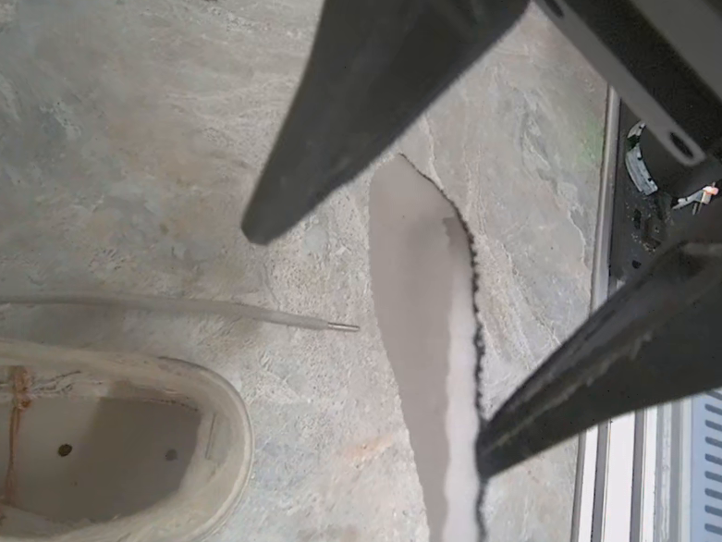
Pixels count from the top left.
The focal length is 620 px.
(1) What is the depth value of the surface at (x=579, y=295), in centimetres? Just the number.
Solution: 40
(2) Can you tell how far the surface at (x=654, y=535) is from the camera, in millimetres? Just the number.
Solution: 367
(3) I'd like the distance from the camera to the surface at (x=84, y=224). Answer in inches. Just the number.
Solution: 12
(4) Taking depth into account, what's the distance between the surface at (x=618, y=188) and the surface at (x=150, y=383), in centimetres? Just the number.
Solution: 34
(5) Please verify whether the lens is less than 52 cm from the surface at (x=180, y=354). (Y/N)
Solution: Y
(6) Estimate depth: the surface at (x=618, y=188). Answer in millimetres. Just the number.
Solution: 436
